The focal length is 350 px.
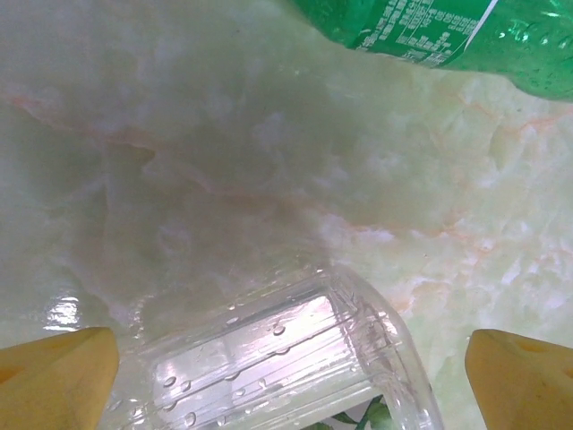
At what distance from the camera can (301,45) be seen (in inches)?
5.08

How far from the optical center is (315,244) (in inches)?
5.65

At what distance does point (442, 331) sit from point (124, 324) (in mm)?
143

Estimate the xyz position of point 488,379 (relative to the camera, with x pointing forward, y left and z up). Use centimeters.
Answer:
(8.1, -4.7, -3.8)

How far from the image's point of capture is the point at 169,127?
12.1 cm

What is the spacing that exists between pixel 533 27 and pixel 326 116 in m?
0.068

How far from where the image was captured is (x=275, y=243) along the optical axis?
0.139 meters

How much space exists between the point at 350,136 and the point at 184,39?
7.0 cm

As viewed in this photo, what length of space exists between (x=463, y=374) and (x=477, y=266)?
5.7 centimetres

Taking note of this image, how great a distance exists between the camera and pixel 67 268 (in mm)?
119

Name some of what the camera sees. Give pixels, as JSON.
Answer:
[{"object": "clear bottle", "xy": [287, 359]}]

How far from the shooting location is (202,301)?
0.440ft

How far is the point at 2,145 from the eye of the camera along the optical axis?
4.25 inches

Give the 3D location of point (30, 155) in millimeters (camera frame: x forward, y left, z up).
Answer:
(110, 81, 19)

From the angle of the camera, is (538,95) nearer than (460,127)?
Yes

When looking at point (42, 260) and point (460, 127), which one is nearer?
point (42, 260)

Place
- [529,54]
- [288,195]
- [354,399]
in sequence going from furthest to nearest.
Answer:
1. [354,399]
2. [288,195]
3. [529,54]

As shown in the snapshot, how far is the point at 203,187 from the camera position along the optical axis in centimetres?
12.7
